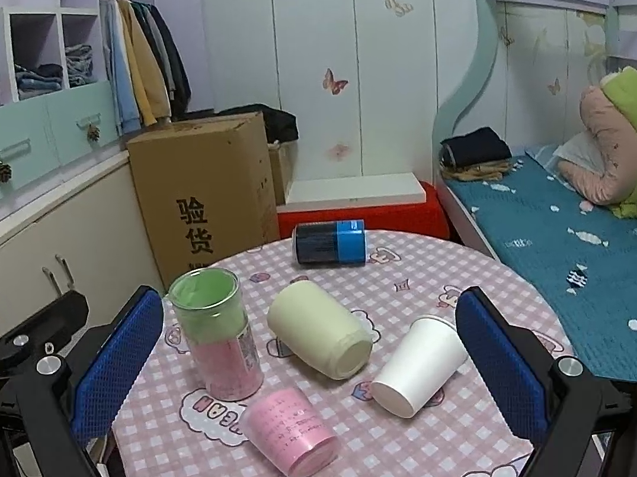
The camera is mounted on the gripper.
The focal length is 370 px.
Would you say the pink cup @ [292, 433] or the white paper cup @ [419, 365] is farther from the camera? The white paper cup
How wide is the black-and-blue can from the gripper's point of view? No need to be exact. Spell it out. Seven centimetres
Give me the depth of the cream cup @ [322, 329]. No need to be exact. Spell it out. Thirty-five centimetres
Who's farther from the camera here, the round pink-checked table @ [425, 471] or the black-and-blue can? The black-and-blue can
